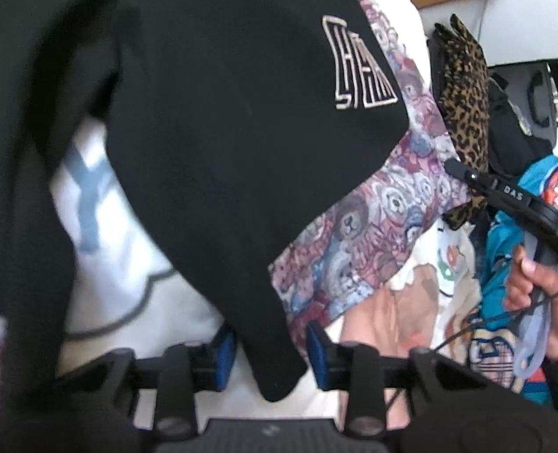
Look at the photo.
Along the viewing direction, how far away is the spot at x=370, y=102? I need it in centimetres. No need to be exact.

25 centimeters

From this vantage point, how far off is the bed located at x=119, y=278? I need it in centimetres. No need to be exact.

12 centimeters

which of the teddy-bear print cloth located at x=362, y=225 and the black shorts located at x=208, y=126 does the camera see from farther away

The teddy-bear print cloth

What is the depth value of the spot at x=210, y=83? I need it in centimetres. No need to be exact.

15 centimeters

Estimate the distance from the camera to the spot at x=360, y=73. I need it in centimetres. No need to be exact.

24 centimeters

